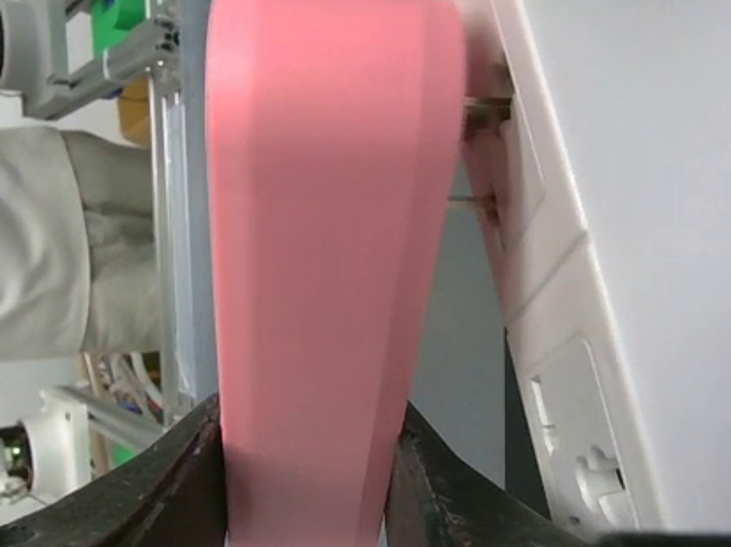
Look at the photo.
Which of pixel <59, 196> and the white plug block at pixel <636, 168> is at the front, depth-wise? The white plug block at pixel <636, 168> is closest.
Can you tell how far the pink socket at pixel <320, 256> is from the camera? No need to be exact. Roughly 9 cm.
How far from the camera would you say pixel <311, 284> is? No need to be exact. I'd estimate 9 cm.
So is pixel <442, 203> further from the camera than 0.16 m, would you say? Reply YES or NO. NO
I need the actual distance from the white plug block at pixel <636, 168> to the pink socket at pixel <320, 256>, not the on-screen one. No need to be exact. They're about 4 cm apart.
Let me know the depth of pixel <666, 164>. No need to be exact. I'd say 7 cm.
